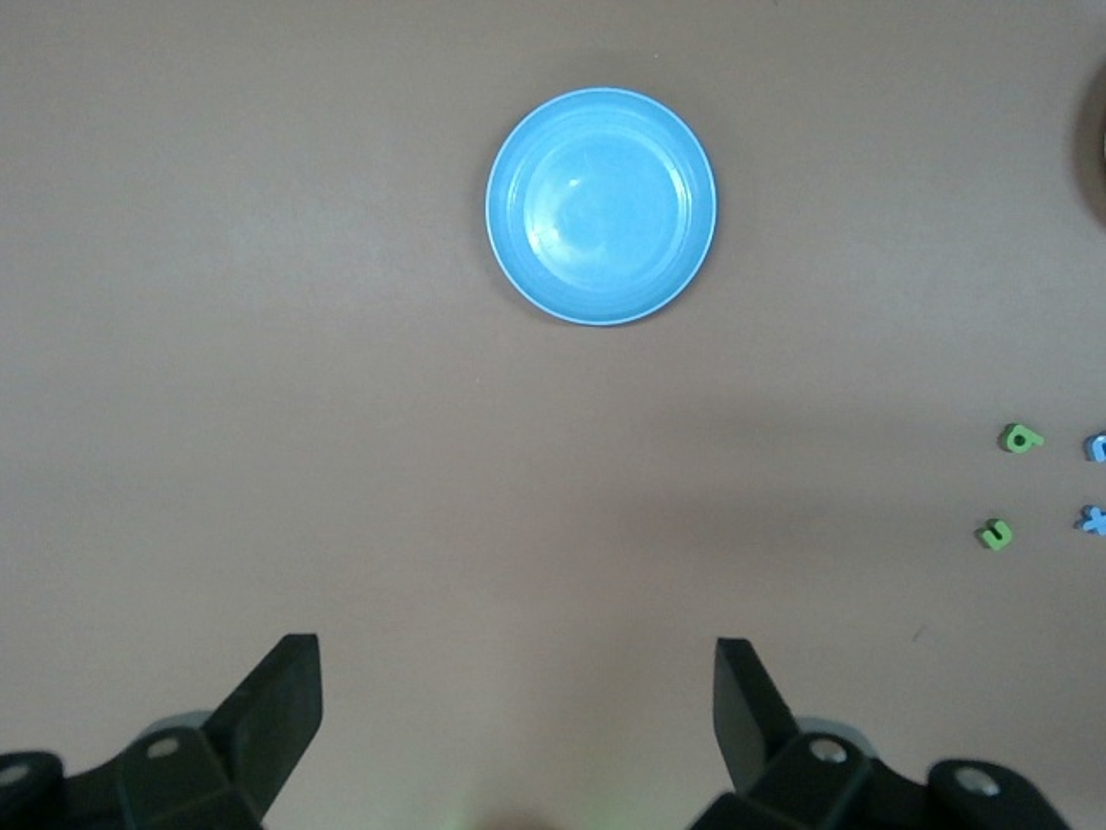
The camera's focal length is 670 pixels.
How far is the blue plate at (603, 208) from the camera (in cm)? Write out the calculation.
Real size ≈ 20.1 cm
Edges: (518, 290), (684, 123)
Size in the image = √((684 − 518)² + (290 − 123)²) = 235 px
Depth = focal length × real size ÷ size in the image = 670 × 20.1 ÷ 235 = 57.3 cm
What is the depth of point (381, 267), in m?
0.61
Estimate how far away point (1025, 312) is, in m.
0.61
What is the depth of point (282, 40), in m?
0.58
